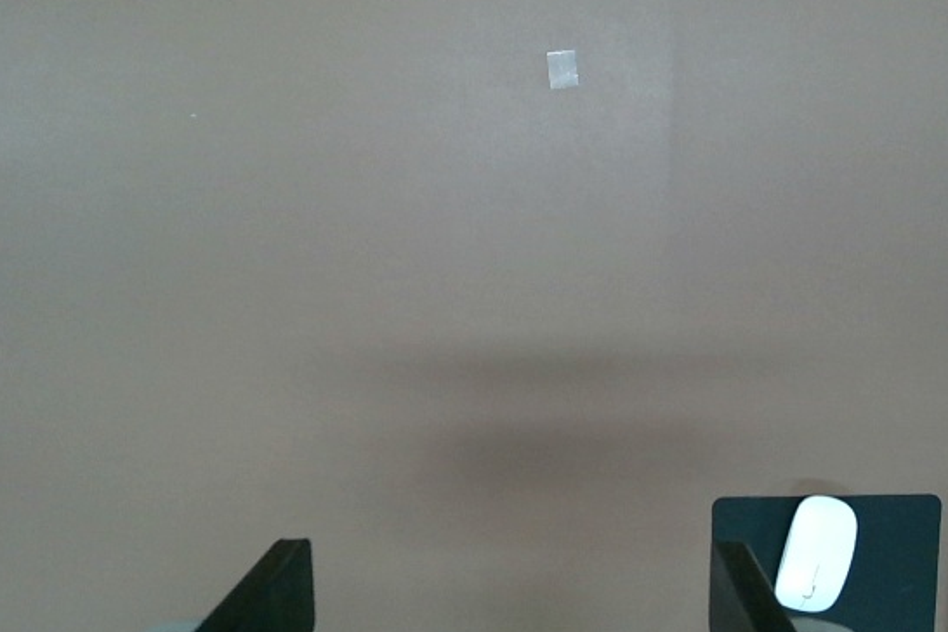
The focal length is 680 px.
The mouse measures 5.8cm across.
At full length, the mouse measures close to 11.0cm.
The image puts the mouse at a depth of 59.9cm.
